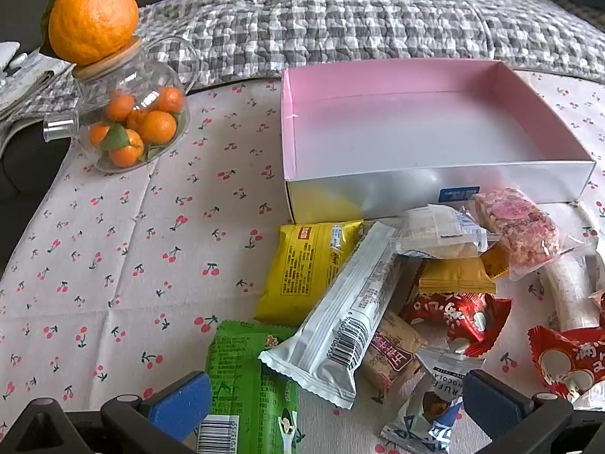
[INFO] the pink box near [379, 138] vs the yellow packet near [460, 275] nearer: the yellow packet
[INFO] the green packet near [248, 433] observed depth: 16 centimeters
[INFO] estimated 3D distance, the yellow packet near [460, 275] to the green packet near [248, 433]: 13 centimeters
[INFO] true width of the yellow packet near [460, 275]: 2 centimeters
